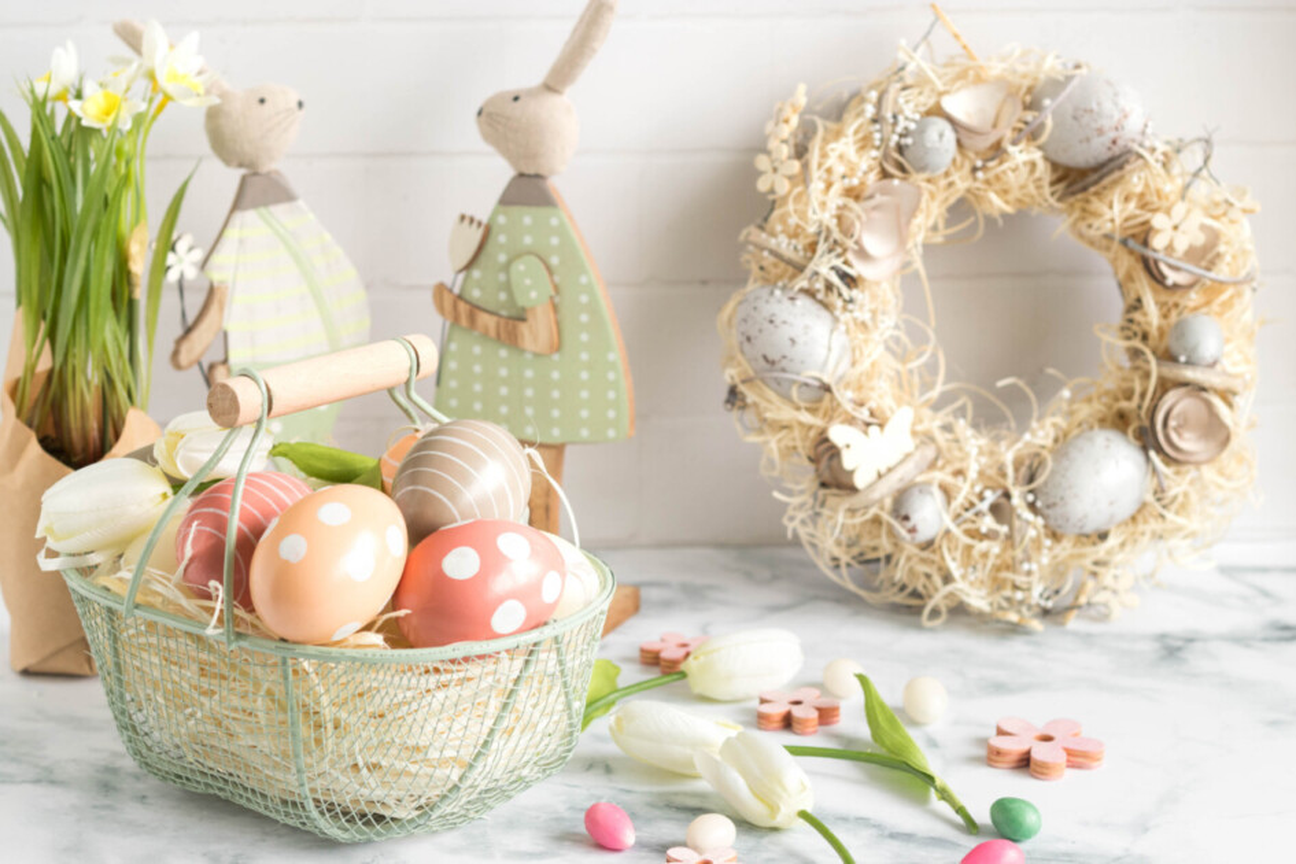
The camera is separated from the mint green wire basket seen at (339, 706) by 60.4 cm.
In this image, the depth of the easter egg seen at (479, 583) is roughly 59.2 cm.
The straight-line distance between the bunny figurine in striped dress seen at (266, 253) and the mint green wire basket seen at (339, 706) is 29.5 cm.
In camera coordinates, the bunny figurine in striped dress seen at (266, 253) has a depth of 83.2 cm.
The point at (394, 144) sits 88.8 cm from the camera.
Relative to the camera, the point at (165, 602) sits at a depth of 62.6 cm.
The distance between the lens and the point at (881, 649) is 81.0 cm.
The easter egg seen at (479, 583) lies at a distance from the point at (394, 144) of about 35.8 cm.
